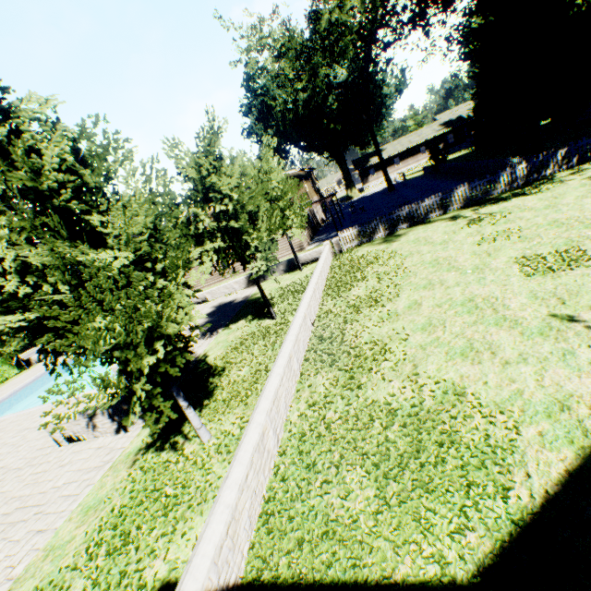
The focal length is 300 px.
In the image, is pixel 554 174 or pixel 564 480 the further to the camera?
pixel 554 174

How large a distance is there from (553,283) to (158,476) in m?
10.4

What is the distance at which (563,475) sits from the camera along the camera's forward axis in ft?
12.0

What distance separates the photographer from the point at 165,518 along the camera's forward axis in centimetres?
547

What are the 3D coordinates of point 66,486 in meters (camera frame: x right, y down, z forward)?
(-6.09, 5.06, 7.84)

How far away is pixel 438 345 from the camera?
22.5ft

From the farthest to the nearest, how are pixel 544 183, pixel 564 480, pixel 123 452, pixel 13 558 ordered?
pixel 544 183, pixel 123 452, pixel 13 558, pixel 564 480

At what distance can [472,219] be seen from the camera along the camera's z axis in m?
14.5

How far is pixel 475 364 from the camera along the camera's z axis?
5.88 meters

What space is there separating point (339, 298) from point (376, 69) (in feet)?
139

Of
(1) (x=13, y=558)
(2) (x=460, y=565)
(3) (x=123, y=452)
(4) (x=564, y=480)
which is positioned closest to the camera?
(2) (x=460, y=565)

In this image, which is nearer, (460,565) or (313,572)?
(460,565)

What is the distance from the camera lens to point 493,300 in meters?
7.60

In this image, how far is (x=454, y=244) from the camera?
40.7 feet

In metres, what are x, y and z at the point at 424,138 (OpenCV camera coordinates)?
(24.56, -30.02, 56.34)

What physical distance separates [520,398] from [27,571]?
9654mm

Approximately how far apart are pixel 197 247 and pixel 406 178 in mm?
47611

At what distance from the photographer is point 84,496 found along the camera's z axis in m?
7.13

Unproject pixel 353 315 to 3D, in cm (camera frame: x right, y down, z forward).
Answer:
(199, 68, 1016)

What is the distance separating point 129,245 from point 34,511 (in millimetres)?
7772

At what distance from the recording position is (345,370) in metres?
7.41

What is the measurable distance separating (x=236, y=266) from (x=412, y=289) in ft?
66.5

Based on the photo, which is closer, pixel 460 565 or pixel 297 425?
pixel 460 565
